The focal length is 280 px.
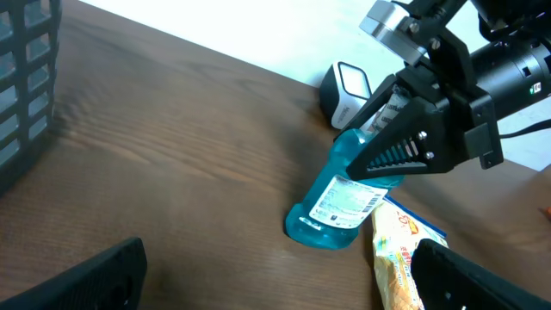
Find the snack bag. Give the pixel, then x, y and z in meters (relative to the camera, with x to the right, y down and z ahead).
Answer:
(396, 257), at (0.127, 0.108, 0.295)

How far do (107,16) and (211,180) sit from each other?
39.7 centimetres

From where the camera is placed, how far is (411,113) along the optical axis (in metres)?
0.20

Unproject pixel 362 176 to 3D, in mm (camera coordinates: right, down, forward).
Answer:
(70, 17, 228)

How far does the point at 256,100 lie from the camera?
1.586 ft

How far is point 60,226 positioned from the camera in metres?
0.22

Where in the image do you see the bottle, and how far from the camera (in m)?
(339, 202), 0.260 m

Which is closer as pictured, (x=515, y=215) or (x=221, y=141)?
(x=221, y=141)

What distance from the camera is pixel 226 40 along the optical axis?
55.6 cm

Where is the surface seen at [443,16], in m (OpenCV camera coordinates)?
(0.106, -0.088, 0.175)

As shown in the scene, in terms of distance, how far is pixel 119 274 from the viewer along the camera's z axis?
3.15 inches

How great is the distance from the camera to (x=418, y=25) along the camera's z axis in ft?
0.57

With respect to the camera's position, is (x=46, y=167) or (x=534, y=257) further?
(x=534, y=257)

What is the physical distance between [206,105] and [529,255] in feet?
1.95

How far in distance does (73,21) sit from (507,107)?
567 millimetres

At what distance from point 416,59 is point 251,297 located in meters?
0.22

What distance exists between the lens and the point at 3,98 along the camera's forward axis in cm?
16.2

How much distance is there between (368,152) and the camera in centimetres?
21.8

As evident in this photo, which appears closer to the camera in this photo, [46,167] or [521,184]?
[46,167]
